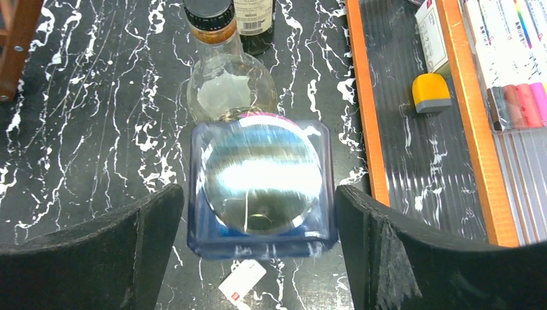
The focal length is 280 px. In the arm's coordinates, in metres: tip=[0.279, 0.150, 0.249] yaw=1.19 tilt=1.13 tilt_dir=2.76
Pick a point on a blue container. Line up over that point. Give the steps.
Blue container: at (260, 205)
Spot straight below the gripper: (259, 190)
Error right in the image ≈ 0.002 m
Error up in the image ≈ -0.011 m
Image right, in the arm's axes = (cos(yaw), sin(yaw)) = (cos(1.19), sin(1.19)) = (0.372, 0.928)
Image up, in the arm's axes = (-sin(yaw), cos(yaw)) = (-0.928, 0.372)
Move = error right · image right + error up · image up = 0.002 · (0.372, 0.928) + (-0.011) · (-0.928, 0.372) = (0.011, -0.002) m
Goal = tip + move = (0.279, 0.150) + (0.011, -0.002) = (0.290, 0.148) m
Distance to move = √(0.011² + (-0.002)²) = 0.011 m
Lined up before moving (within 0.02 m)? 0.011 < 0.02, so yes
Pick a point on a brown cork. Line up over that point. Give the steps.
Brown cork: at (209, 37)
Spot straight below the gripper: (259, 190)
Error right in the image ≈ -0.030 m
Error up in the image ≈ 0.091 m
Image right, in the arm's axes = (cos(yaw), sin(yaw)) = (cos(1.19), sin(1.19)) = (0.372, 0.928)
Image up, in the arm's axes = (-sin(yaw), cos(yaw)) = (-0.928, 0.372)
Move = error right · image right + error up · image up = -0.030 · (0.372, 0.928) + 0.091 · (-0.928, 0.372) = (-0.096, 0.006) m
Goal = tip + move = (0.279, 0.150) + (-0.096, 0.006) = (0.183, 0.156) m
Distance to move = √((-0.096)² + 0.006²) = 0.096 m
Lined up before moving (within 0.02 m)? 0.096 ≥ 0.02, so no
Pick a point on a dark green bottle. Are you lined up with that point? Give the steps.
Dark green bottle: at (257, 35)
Spot straight below the gripper: (259, 190)
Error right in the image ≈ -0.012 m
Error up in the image ≈ 0.243 m
Image right, in the arm's axes = (cos(yaw), sin(yaw)) = (cos(1.19), sin(1.19)) = (0.372, 0.928)
Image up, in the arm's axes = (-sin(yaw), cos(yaw)) = (-0.928, 0.372)
Move = error right · image right + error up · image up = -0.012 · (0.372, 0.928) + 0.243 · (-0.928, 0.372) = (-0.230, 0.079) m
Goal = tip + move = (0.279, 0.150) + (-0.230, 0.079) = (0.049, 0.229) m
Distance to move = √((-0.230)² + 0.079²) = 0.243 m
Lined up (within 0.02 m)? 0.243 ≥ 0.02, so no
